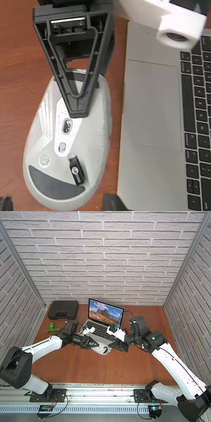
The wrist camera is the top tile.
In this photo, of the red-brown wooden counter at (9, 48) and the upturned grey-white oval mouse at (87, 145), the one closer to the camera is the upturned grey-white oval mouse.
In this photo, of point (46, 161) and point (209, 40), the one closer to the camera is point (46, 161).
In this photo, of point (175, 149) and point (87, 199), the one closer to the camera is point (87, 199).
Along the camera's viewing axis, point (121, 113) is 40 cm out.
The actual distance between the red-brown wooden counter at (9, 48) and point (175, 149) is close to 32 cm.
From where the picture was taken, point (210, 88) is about 43 cm away.
